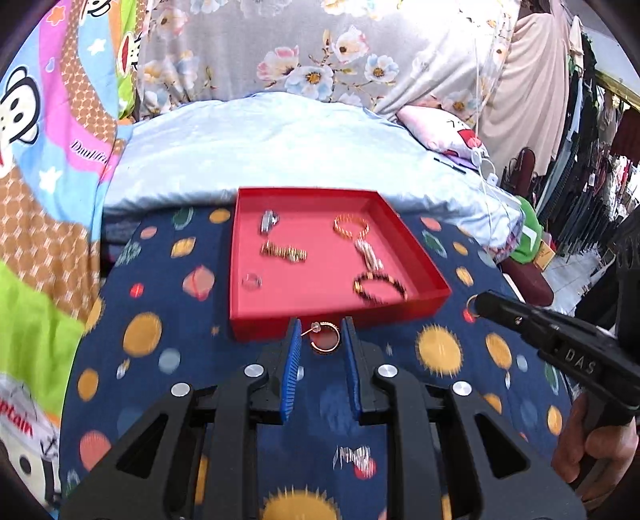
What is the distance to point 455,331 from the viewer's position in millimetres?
277

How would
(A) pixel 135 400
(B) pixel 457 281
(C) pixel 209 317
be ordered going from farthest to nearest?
1. (B) pixel 457 281
2. (C) pixel 209 317
3. (A) pixel 135 400

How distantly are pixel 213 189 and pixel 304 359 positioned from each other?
30.6 cm

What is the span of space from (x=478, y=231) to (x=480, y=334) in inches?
15.02

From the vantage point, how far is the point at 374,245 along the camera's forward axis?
38.1 centimetres

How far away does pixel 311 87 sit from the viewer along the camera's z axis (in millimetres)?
934

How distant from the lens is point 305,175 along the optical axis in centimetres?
44.7

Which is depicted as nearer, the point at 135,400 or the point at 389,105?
the point at 135,400

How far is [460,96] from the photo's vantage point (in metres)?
0.909

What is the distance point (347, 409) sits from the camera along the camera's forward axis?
0.195 m

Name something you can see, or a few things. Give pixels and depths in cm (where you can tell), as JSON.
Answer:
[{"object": "pale blue quilt", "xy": [260, 148], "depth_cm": 52.7}, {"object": "dark bead bracelet", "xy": [379, 285]}, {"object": "blue planet cloth", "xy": [160, 320], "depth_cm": 22.5}, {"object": "gold clasp", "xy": [283, 252], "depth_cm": 32.9}, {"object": "clear ring", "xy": [251, 281]}, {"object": "gold hoop earring", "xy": [325, 339]}]

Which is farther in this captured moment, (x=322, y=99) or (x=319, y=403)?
(x=322, y=99)

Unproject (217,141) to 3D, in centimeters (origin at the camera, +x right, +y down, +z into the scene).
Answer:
(-26.0, -29.9, 53.1)

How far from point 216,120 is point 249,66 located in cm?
36.5

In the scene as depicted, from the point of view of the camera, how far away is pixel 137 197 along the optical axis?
32.8 centimetres

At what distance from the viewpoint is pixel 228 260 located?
310 millimetres

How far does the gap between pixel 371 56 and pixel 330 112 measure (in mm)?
360

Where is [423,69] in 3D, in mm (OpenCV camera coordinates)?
(496, -921, 843)
